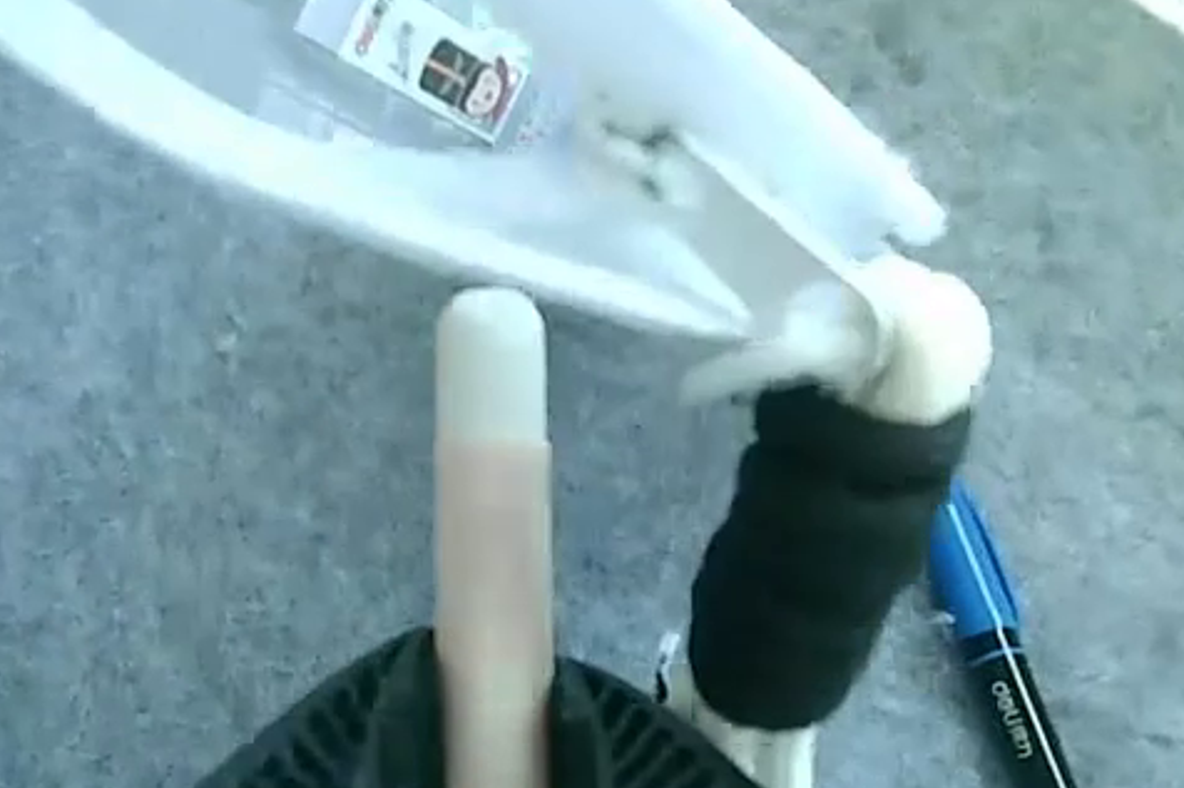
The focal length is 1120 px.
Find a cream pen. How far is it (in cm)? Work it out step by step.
Pixel: (488, 515)
Endpoints: (441, 675), (551, 674)
Apparent span = sqrt((551 - 441)**2 + (675 - 674)**2) = 110 px
Physical span ~ 1.2 cm
Distance from the camera = focal length * physical span / apparent span = 1120 * 1.2 / 110 = 12.2 cm
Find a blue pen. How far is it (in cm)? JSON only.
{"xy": [1031, 766], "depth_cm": 20.9}
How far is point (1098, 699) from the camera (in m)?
0.223
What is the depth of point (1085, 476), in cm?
24.7
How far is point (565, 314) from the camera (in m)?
0.269
